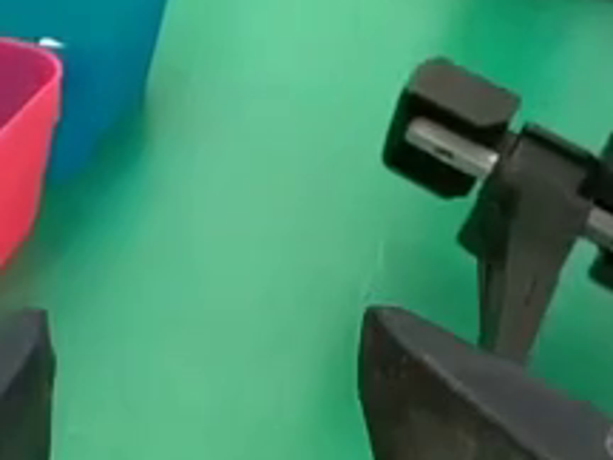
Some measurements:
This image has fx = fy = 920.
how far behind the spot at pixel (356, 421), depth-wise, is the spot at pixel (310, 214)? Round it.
roughly 8 cm
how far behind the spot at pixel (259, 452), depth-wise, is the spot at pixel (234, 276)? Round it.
roughly 6 cm
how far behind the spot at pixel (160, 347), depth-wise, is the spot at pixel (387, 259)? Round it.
roughly 7 cm
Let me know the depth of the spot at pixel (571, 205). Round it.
roughly 31 cm
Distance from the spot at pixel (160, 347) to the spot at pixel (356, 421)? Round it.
roughly 7 cm
